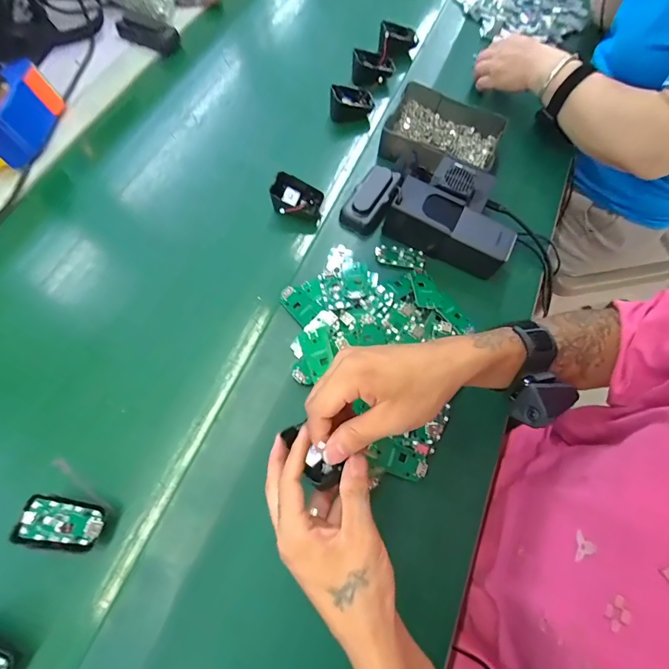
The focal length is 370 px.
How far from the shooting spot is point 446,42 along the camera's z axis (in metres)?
0.695

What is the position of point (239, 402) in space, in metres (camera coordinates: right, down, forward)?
(-0.105, 0.076, 0.409)

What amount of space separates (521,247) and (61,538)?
612mm

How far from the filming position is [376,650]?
0.736 feet

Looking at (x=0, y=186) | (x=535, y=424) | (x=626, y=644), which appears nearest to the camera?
(x=626, y=644)

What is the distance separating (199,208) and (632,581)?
0.646m

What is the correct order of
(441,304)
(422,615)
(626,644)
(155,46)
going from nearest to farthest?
(626,644) < (422,615) < (441,304) < (155,46)

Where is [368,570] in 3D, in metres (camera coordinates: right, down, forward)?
(0.022, 0.154, 0.240)

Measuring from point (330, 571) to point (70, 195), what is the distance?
687mm

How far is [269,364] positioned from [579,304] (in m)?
0.739

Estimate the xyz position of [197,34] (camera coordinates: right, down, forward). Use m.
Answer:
(-0.253, -0.555, 0.683)

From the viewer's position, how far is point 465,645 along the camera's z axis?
39.3 centimetres

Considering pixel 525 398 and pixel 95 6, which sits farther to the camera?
pixel 95 6

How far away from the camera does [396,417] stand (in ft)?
0.870

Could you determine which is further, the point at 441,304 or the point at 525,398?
the point at 441,304

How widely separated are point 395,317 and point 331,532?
0.241 meters

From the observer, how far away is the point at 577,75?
0.504 metres

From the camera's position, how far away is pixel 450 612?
355 mm

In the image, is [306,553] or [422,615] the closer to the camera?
[306,553]

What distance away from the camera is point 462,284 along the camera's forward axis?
1.573ft

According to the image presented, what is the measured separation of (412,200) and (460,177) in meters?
0.079

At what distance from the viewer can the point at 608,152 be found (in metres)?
0.512

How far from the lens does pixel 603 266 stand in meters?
0.777
